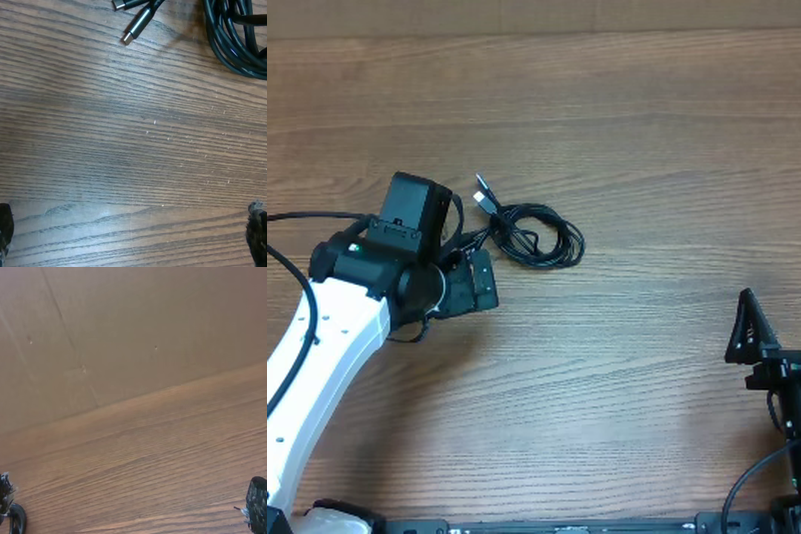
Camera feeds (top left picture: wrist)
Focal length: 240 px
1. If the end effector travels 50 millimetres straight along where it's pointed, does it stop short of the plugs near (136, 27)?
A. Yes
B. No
A
